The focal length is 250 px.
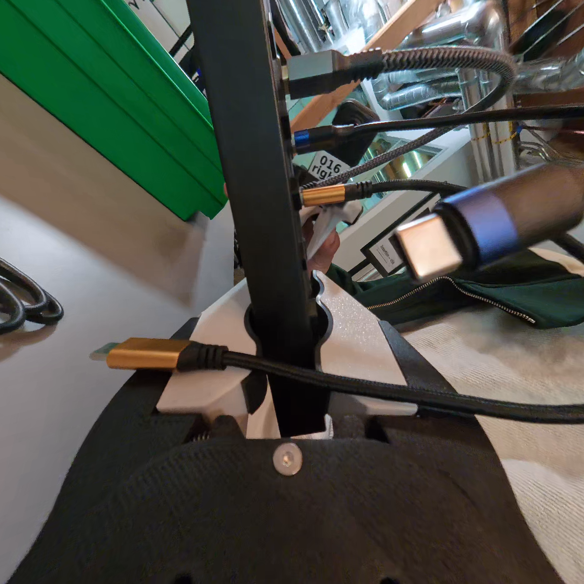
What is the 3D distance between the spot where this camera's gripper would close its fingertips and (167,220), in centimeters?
19.3

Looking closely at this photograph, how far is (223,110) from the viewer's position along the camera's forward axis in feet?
0.231

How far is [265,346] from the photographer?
0.310 feet

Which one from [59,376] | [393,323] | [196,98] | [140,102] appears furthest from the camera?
[196,98]

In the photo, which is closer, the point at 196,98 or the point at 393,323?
the point at 393,323

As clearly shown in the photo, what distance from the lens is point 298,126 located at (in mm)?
2455

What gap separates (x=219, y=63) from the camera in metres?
0.067

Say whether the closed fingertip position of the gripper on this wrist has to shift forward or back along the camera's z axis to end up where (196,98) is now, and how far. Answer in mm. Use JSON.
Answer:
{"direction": "forward", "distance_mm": 227}

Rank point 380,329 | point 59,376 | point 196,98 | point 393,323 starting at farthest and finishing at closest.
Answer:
point 196,98 > point 393,323 > point 59,376 > point 380,329

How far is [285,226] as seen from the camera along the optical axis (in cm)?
8.0

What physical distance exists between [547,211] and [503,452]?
203 millimetres

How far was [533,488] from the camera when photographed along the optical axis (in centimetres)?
16.5

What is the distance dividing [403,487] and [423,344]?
0.877 feet

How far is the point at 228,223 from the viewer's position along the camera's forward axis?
42.8 cm

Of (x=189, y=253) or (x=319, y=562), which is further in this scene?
(x=189, y=253)

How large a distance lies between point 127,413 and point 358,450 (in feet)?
0.186

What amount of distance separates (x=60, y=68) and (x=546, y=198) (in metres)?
0.335

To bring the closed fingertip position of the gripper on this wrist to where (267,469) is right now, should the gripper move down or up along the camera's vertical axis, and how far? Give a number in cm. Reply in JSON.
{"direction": "down", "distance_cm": 5.0}

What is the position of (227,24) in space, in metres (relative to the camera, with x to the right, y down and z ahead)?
(-0.017, -0.070, 0.064)

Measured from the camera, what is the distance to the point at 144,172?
26.0 centimetres

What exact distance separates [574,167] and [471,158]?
11.995ft

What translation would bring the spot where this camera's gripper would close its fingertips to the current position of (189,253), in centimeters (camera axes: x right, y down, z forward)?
(-11.2, -2.8, 11.3)

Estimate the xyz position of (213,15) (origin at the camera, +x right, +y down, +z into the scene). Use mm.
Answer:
(-20, -72, 63)

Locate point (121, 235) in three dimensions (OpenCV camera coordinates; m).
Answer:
(-0.138, -0.045, 0.198)

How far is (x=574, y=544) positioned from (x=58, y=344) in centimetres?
31.0

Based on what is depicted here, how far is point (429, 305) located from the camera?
1.033 ft

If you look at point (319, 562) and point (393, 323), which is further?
point (393, 323)
